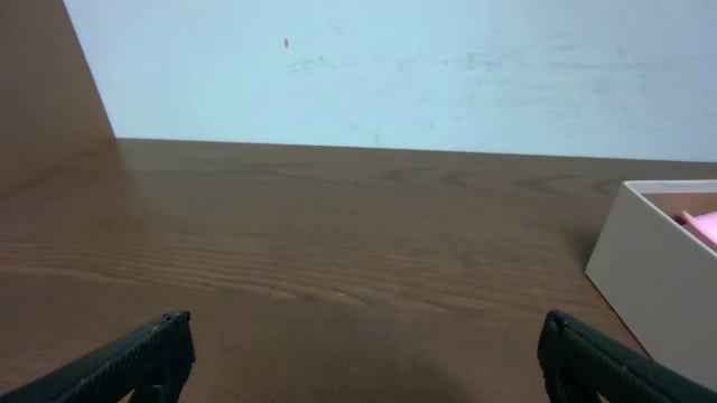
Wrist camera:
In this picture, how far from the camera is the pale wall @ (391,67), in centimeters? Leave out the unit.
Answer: 53.8
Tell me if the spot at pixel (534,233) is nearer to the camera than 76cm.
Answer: Yes
